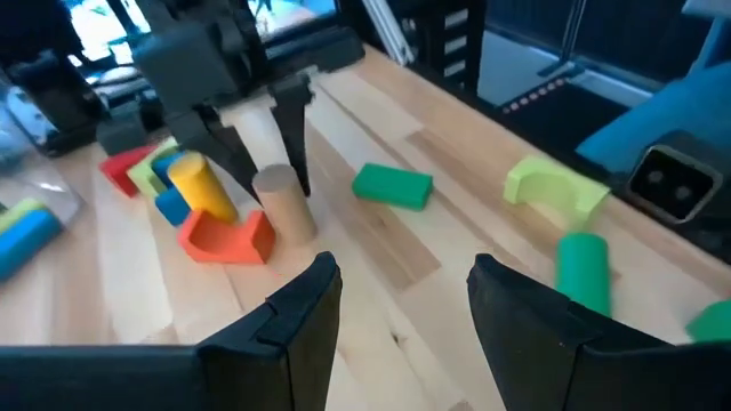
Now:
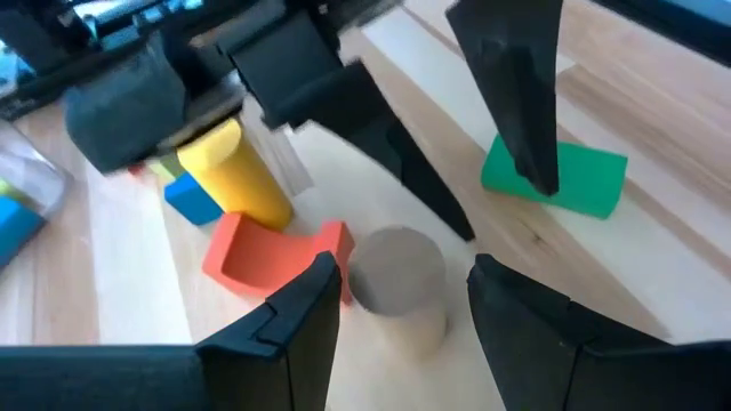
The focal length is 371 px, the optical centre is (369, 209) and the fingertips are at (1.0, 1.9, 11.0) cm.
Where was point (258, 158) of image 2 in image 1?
[215, 176]
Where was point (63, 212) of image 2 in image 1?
[76, 224]
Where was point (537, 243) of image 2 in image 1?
[381, 226]
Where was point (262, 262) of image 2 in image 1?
[214, 238]
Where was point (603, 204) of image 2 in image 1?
[417, 202]
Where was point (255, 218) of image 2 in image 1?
[212, 214]
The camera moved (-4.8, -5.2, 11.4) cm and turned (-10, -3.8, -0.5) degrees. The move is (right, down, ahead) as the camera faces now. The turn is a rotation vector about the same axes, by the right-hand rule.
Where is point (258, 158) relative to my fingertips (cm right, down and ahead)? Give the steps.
In image 1: (215, 176)
Lens distortion: small
Corrected for the turn = (215, 176) rotated by (10, 3.8, 0.5) degrees = (239, 109)
Parallax in y = 109 - 158 = -49 px
Pixels from centre = 109 - 209 = -100 px
Depth = (focal length · move down - pixels from centre · move ahead) / parallax = (371 · (-5.2) - (-100) · 11.4) / (-49) = (-1929.2 - (-1140)) / (-49) = -789.2 / (-49) = 16.1 cm
Right of the camera = (x - centre x) · depth / focal length = (258 - 369) · 16.1 / 371 = -4.8 cm
Down from the camera = (y - centre y) · depth / focal length = (158 - 209) · 16.1 / 371 = -2.2 cm
From the fingertips = (right, down, depth) - fingertips = (-4.8, -2.2, 16.1) - (1.0, 1.9, 11.0) = (-5.8, -4.1, 5.1) cm
Is that point where the fingertips would close? no
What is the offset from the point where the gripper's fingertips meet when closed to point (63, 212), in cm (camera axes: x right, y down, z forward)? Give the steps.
In image 1: (76, 224)
Lens distortion: small
Corrected for the turn = (76, 224) rotated by (10, 3.8, 0.5) degrees = (112, 157)
Parallax in y = 157 - 212 = -55 px
Pixels from centre = 157 - 209 = -52 px
Depth = (focal length · move down - pixels from centre · move ahead) / parallax = (371 · (-5.2) - (-52) · 11.4) / (-55) = (-1929.2 - (-592.8)) / (-55) = -1336.4 / (-55) = 24.3 cm
Right of the camera ≈ -20.3 cm
Down from the camera ≈ 0.2 cm
From the fingertips = (right, down, depth) - fingertips = (-20.3, 0.2, 24.3) - (1.0, 1.9, 11.0) = (-21.3, -1.7, 13.3) cm
Is that point where the fingertips would close? no
